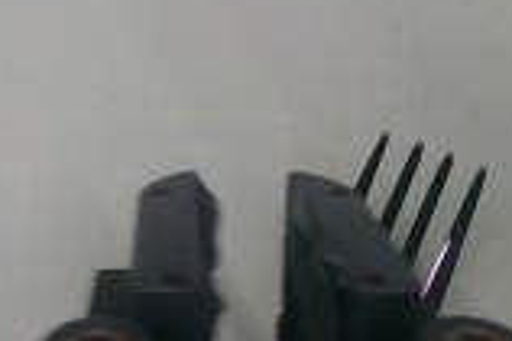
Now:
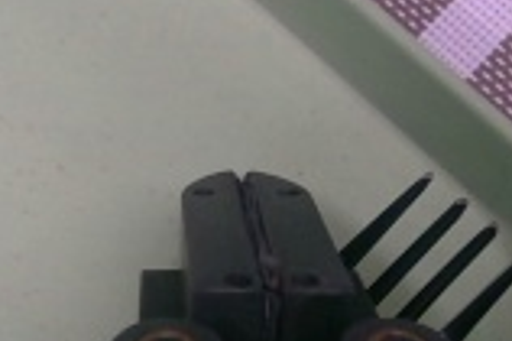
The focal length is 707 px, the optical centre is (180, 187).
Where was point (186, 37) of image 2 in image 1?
out of view
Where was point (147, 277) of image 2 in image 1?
on the gripper
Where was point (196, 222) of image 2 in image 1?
on the gripper
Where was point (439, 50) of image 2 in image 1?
out of view
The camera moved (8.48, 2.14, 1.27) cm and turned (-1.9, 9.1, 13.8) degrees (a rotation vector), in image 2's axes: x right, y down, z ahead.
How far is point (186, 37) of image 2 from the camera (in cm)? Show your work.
Match in image 1: out of view, so can't triangulate
Estimated depth ≈ 12.6 cm
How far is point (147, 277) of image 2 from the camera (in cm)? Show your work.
Match in image 1: it moves with the camera, so can't triangulate
Estimated depth ≈ 8.9 cm
